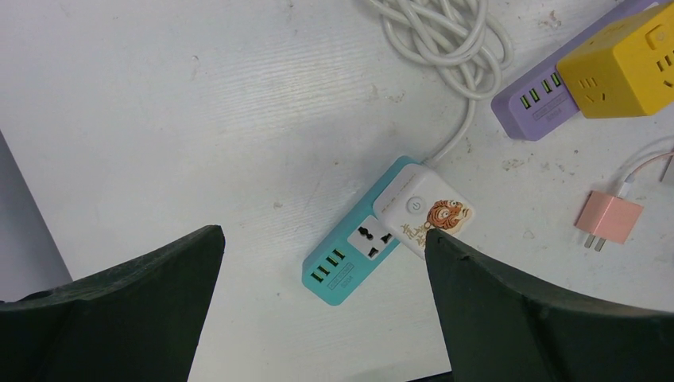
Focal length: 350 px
If the pale blue power strip seen at (340, 264) is handed over to where the purple power strip seen at (529, 117) sits, which way does it travel in the image, right or left?
right
Sweeping a vertical line from the image's left edge toward its right, would it reach the purple power strip seen at (529, 117) before the pale blue power strip seen at (340, 264)?
no
Sliding the camera sideways to centre the yellow cube socket, which way should it move, right or left?
right
Should someone who says the yellow cube socket appears left of the gripper in the wrist camera view be corrected?
yes
